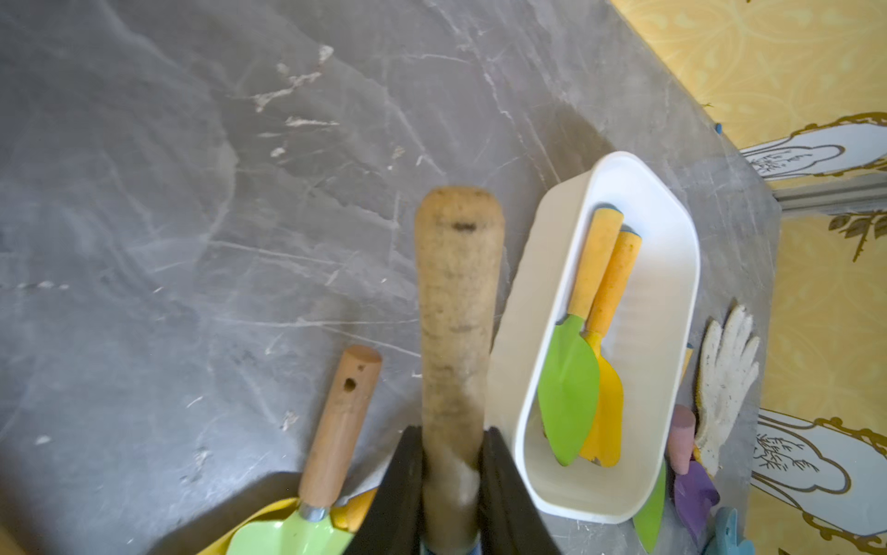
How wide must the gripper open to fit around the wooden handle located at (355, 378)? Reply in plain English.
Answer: The wooden handle located at (355, 378): about 2.2 cm.
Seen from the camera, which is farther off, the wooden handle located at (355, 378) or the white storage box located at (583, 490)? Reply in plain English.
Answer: That would be the white storage box.
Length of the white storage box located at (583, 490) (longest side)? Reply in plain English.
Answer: 24.3 cm or so.
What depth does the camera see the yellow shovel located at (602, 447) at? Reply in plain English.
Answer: Maybe 25.6 cm.
